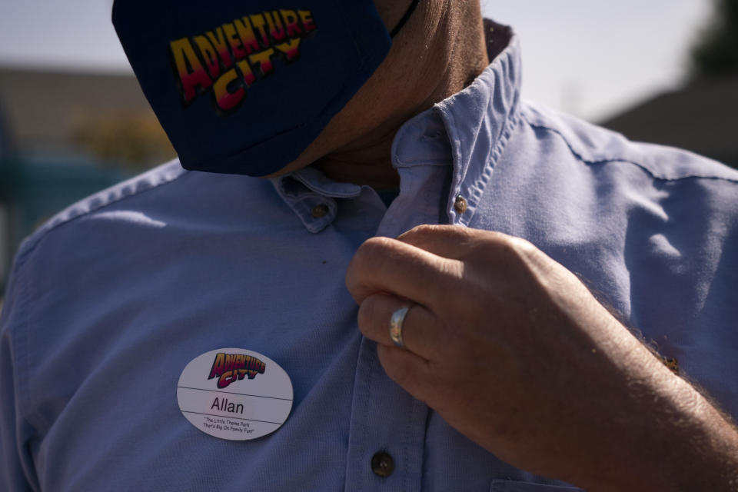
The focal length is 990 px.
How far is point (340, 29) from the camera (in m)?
0.558
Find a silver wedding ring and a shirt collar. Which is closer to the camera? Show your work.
Silver wedding ring: at (398, 325), depth ≈ 51.3 cm
Shirt collar: at (435, 139), depth ≈ 62.2 cm
Comparison: 51.3 < 62.2
Closer: silver wedding ring
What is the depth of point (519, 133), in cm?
67.7
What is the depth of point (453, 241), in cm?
52.6
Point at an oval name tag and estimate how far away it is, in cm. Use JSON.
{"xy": [235, 394], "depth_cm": 59.1}
